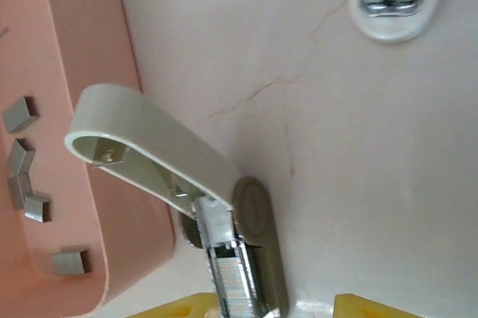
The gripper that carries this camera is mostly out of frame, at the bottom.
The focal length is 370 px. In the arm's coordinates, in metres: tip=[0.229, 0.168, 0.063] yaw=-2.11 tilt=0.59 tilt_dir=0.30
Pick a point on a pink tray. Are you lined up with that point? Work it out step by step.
Pink tray: at (31, 2)
Where the gripper would land: (336, 257)
Offset right in the picture: about -0.173 m
Offset up in the picture: about 0.120 m
Picture right, in the arm's axes = (cos(yaw), sin(yaw)) = (cos(-2.11), sin(-2.11)) = (-0.513, -0.858)
Picture up, in the arm's axes = (-sin(yaw), cos(yaw)) = (0.858, -0.513)
Move = offset right * picture right + offset up * picture up = -0.173 * (-0.513, -0.858) + 0.120 * (0.858, -0.513) = (0.192, 0.087) m
New position = tip + move = (0.229, 0.168) + (0.192, 0.087) = (0.421, 0.255) m
Distance to move = sqrt(0.192^2 + 0.087^2) = 0.211 m
Lined up (within 0.02 m)? 0.211 >= 0.02, so no
